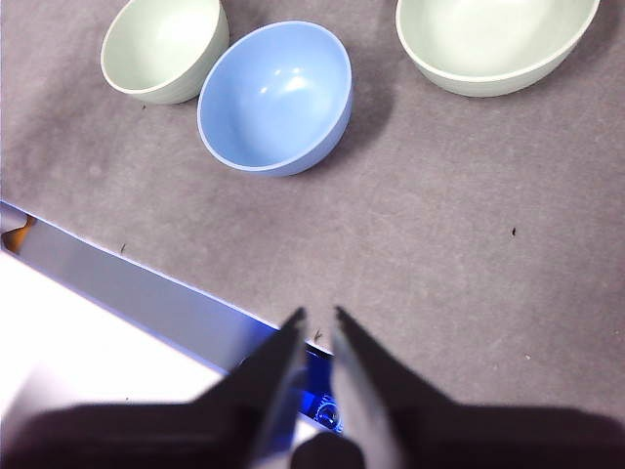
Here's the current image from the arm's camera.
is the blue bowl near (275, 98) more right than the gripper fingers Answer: no
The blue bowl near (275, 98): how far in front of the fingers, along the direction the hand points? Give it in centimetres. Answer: 31.5 centimetres in the pointing direction.
